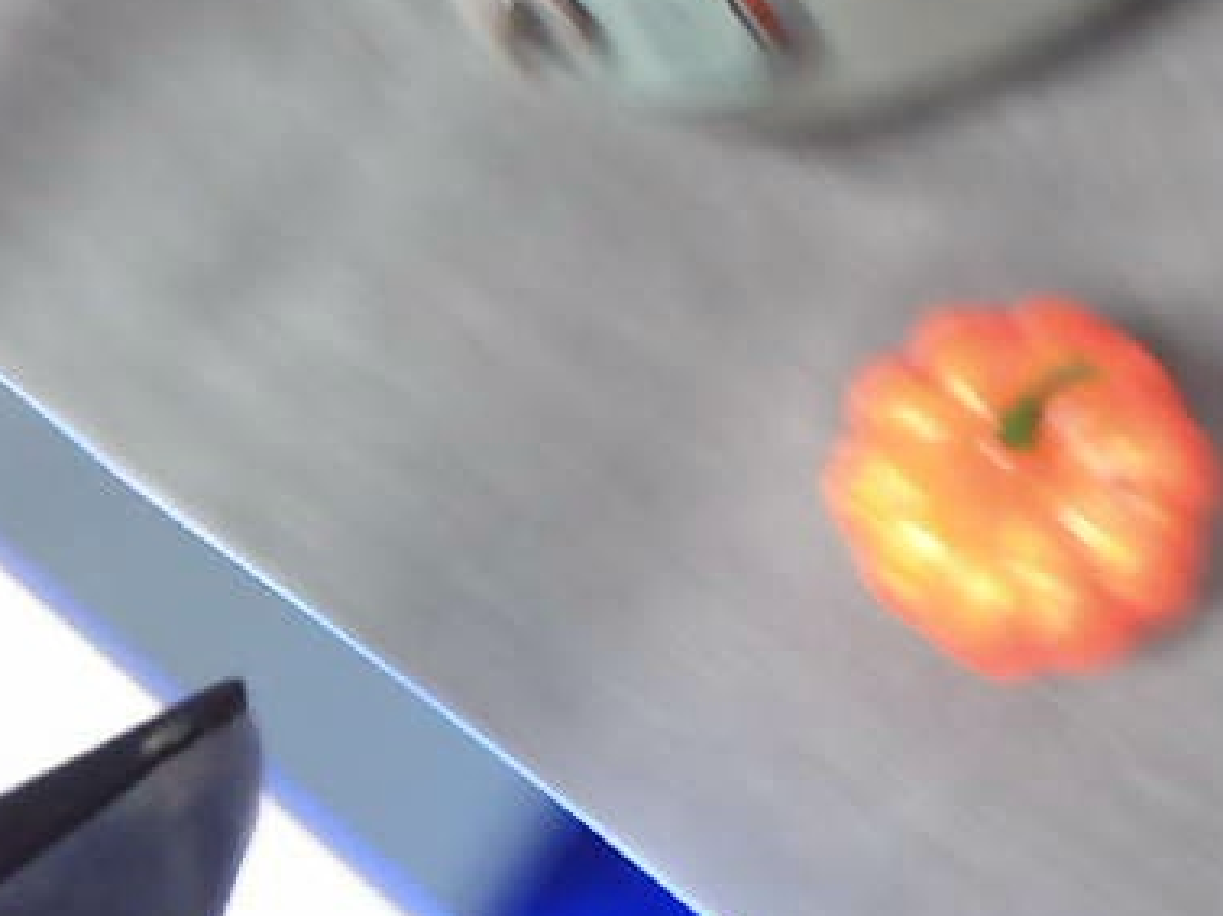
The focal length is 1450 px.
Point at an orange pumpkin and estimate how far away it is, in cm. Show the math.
Position in the image: (1024, 477)
Edge pixels: (919, 326), (1128, 650)
Span in the image = √((1128 − 919)² + (650 − 326)²) = 386 px
Actual span ≈ 8.2 cm
Distance from the camera = focal length × actual span ÷ span in the image = 1450 × 8.2 ÷ 386 = 30.8 cm
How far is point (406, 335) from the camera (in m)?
0.43
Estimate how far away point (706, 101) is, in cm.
35.5
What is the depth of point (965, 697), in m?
0.34
